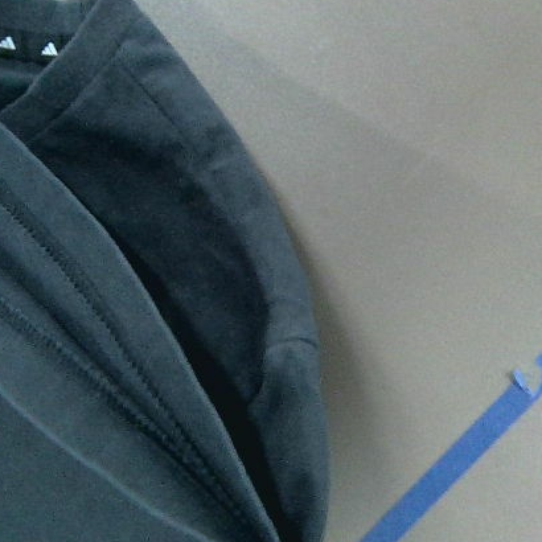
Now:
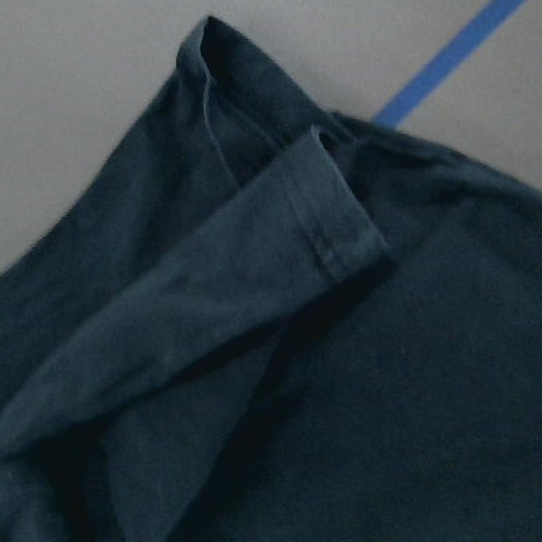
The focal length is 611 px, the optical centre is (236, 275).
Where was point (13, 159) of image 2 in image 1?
out of view
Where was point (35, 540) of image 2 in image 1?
out of view
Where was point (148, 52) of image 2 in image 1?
out of view
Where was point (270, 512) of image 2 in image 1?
out of view
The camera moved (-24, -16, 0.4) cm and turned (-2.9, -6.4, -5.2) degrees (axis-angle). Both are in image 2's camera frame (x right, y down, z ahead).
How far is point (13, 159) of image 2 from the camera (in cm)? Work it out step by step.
In image 1: out of view, so can't triangulate
Depth ≈ 30.2 cm
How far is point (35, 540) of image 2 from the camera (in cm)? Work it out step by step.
In image 1: out of view, so can't triangulate
Depth ≈ 27.6 cm
